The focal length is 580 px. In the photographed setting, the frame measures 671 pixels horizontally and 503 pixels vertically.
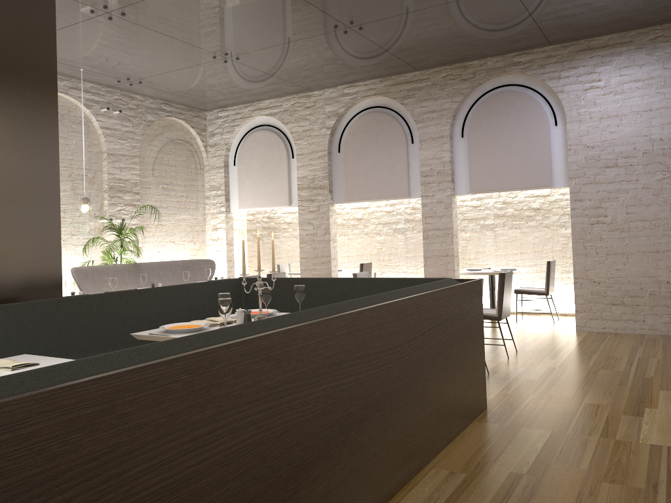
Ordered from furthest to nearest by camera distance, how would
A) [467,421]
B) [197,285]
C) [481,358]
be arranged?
[197,285] > [481,358] > [467,421]

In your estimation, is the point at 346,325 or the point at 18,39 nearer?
the point at 346,325

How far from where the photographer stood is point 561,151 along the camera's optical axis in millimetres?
7952

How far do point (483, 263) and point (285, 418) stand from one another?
8141 millimetres

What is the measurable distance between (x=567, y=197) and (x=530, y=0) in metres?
3.81

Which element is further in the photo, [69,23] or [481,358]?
[69,23]

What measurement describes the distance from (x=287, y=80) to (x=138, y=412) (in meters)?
8.02

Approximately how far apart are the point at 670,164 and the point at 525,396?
4196 millimetres

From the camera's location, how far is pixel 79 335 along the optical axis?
12.7ft

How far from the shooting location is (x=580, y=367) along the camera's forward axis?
18.4ft

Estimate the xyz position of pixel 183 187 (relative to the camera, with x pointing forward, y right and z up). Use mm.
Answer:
(10285, -2699, 701)

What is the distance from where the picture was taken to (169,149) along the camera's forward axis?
32.9ft

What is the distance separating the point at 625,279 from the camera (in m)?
7.43

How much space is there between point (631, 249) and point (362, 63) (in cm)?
441

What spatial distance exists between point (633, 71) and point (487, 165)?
2187 millimetres

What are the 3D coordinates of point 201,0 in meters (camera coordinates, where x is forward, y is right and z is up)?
(6.03, -1.39, 2.36)

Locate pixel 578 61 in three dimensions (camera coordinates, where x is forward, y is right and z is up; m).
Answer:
(7.72, 3.24, 2.21)

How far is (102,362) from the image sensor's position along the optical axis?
5.49 ft

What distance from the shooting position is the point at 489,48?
7920 mm

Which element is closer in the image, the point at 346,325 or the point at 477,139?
the point at 346,325

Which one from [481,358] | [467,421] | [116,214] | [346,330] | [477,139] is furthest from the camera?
[116,214]

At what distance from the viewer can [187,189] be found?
10.4m

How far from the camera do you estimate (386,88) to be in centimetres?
914
